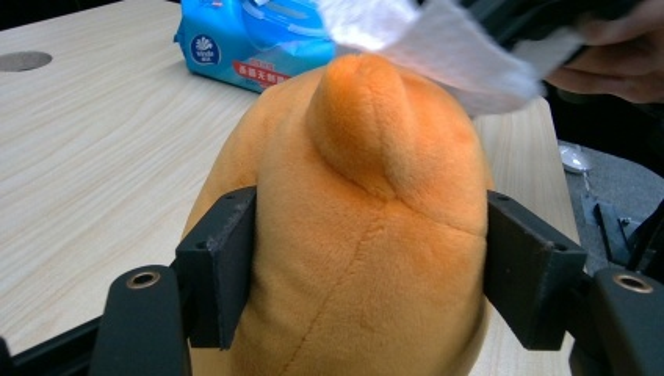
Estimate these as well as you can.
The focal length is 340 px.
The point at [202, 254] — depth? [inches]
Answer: I'd estimate 2.6 inches.
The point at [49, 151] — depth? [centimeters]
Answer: 24.3 centimeters.
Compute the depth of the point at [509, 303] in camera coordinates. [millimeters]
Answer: The depth is 78 millimeters.
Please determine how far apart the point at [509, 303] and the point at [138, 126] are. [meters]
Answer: 0.291 meters
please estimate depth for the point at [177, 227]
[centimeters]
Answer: That's 20.5 centimeters.
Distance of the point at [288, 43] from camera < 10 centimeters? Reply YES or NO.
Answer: NO
